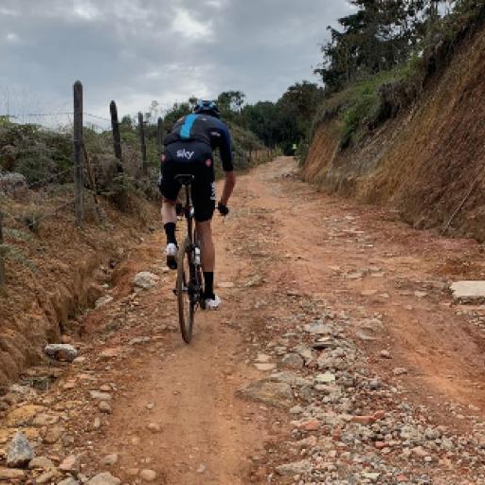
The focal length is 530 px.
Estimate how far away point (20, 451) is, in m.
2.992
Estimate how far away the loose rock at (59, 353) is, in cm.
459.4
